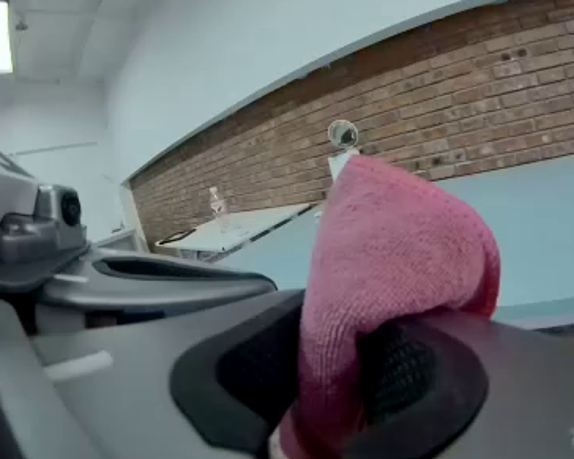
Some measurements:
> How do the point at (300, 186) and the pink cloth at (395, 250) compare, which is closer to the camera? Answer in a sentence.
Comparing the point at (300, 186) and the pink cloth at (395, 250), the smaller distance from the camera belongs to the pink cloth at (395, 250).
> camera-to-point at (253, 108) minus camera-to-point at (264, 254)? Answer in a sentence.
The difference in camera distance, the point at (253, 108) minus the point at (264, 254), is 64.5 centimetres.
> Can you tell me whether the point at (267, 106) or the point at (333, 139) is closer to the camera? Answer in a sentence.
In the comparison between the point at (267, 106) and the point at (333, 139), the closer to the camera is the point at (333, 139).
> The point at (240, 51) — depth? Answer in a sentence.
The image puts the point at (240, 51) at a depth of 110.8 centimetres.
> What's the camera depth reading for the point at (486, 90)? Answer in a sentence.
The depth of the point at (486, 90) is 59.6 centimetres.
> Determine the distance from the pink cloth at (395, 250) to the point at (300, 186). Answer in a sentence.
The estimated distance from the point at (300, 186) to the pink cloth at (395, 250) is 127.1 centimetres.
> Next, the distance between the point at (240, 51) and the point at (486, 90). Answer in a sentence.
The point at (240, 51) and the point at (486, 90) are 125.8 centimetres apart.
